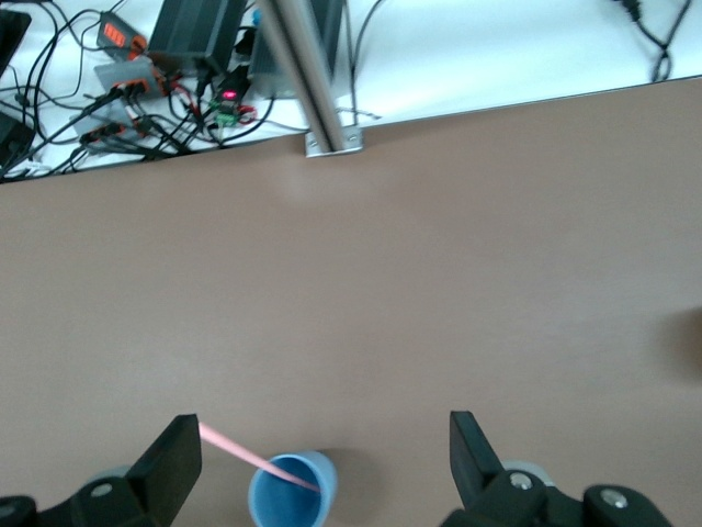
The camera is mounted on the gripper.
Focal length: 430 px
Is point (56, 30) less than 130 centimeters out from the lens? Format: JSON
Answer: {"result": true}
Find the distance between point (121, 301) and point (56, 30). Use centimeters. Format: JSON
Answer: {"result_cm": 55.8}
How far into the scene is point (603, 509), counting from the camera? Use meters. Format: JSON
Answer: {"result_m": 0.091}
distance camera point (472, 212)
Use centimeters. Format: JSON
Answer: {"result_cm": 56.1}
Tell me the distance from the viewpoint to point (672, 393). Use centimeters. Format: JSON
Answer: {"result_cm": 47.0}
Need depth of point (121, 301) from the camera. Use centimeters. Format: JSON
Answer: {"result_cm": 60.8}
